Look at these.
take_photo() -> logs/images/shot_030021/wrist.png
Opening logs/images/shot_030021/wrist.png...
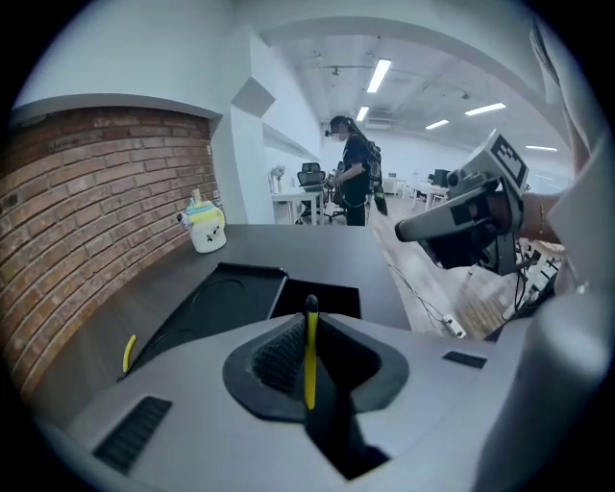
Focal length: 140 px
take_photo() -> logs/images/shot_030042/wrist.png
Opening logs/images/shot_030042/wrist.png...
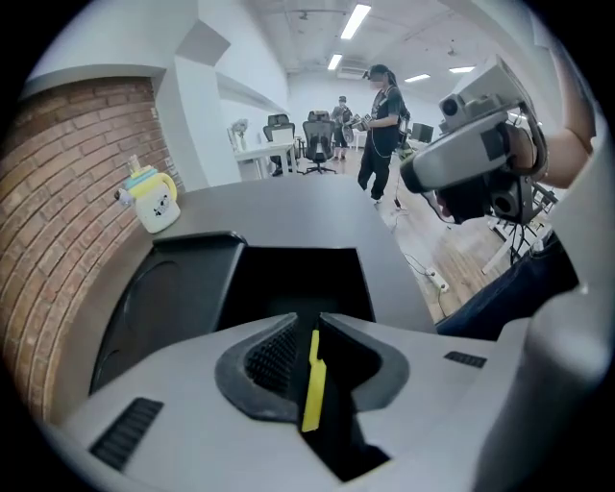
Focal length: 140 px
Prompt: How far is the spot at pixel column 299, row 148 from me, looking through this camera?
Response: Around 8.0 ft.

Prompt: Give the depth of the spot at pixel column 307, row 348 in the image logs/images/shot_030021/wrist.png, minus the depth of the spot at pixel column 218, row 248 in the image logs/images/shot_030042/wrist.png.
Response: -0.1 ft.

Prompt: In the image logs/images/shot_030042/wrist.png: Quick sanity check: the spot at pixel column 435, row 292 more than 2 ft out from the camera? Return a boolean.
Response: True

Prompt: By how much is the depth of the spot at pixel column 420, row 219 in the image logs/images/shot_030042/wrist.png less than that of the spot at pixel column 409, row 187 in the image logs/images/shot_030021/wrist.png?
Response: 10.0 ft.

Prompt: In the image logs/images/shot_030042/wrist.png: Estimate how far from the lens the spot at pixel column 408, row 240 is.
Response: Around 4.3 ft.

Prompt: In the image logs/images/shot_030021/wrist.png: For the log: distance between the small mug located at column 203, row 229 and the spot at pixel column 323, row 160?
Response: Around 17.3 ft.

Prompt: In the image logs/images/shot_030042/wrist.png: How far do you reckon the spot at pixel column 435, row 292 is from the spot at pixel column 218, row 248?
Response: Around 4.5 ft.

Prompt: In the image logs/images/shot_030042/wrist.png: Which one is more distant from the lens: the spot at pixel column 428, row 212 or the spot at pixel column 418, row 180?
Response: The spot at pixel column 428, row 212.

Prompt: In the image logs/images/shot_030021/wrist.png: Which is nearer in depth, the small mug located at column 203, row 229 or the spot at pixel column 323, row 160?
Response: The small mug located at column 203, row 229.

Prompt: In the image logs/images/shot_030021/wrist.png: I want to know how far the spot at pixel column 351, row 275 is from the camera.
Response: Around 1.1 ft.

